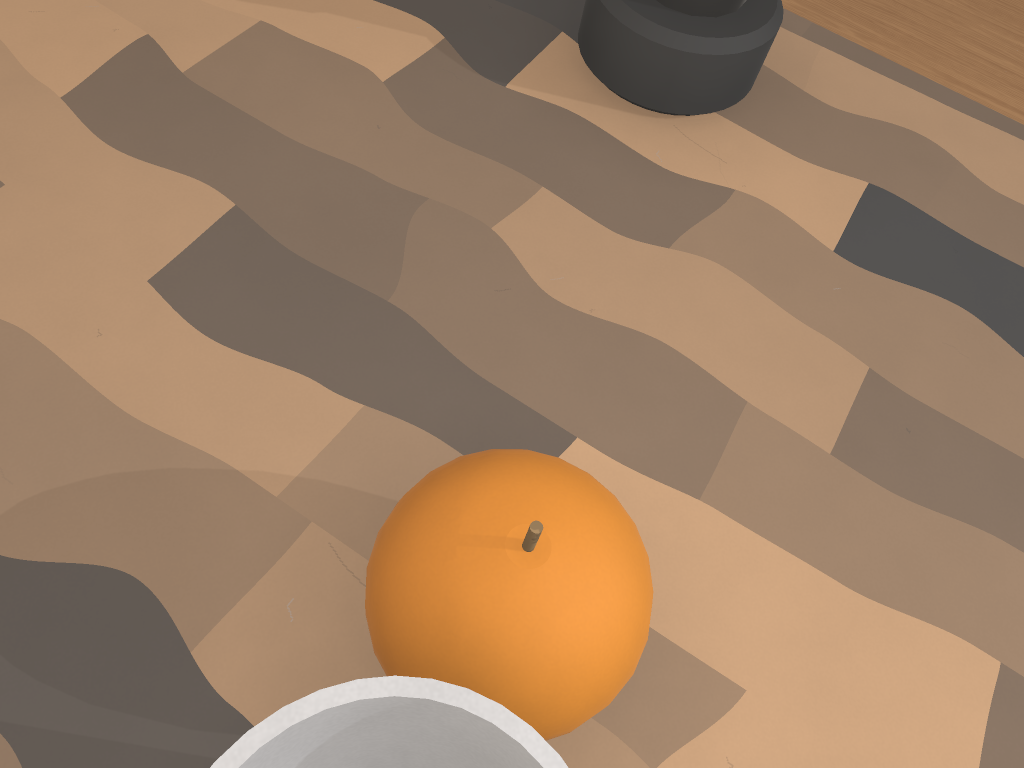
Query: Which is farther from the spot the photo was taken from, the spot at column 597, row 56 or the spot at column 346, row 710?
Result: spot at column 597, row 56
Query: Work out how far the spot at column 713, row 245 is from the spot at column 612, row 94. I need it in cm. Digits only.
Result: 8.0
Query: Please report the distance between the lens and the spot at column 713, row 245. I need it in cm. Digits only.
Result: 28.6
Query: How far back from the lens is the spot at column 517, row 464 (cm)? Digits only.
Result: 17.3
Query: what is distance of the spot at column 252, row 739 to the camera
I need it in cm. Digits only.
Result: 11.9
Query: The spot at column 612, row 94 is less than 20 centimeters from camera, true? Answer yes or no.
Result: No
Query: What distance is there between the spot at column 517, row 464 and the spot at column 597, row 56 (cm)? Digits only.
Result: 20.1
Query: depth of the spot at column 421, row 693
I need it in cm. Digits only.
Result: 12.5
